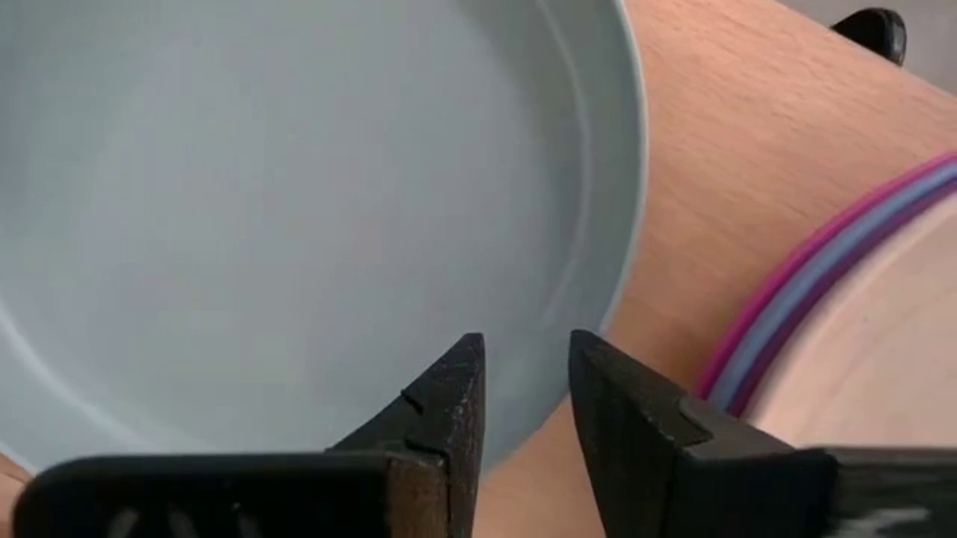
Right now, the teal plate at pixel x=284, y=195 is 8.0 cm from the gripper tips.
